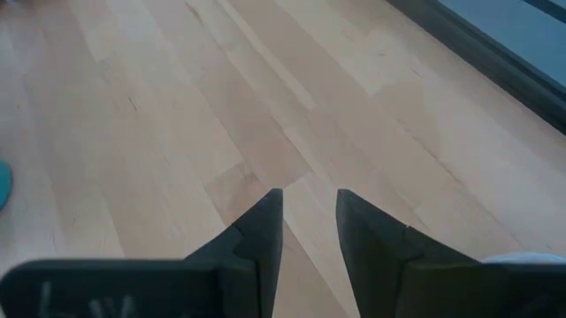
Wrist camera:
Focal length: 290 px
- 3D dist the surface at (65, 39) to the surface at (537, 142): 55 centimetres.
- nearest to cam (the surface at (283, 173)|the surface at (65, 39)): The surface at (283, 173).
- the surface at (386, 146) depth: 26 centimetres.
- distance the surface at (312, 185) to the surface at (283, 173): 3 centimetres.
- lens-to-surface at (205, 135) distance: 29 centimetres.
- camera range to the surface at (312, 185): 25 centimetres.
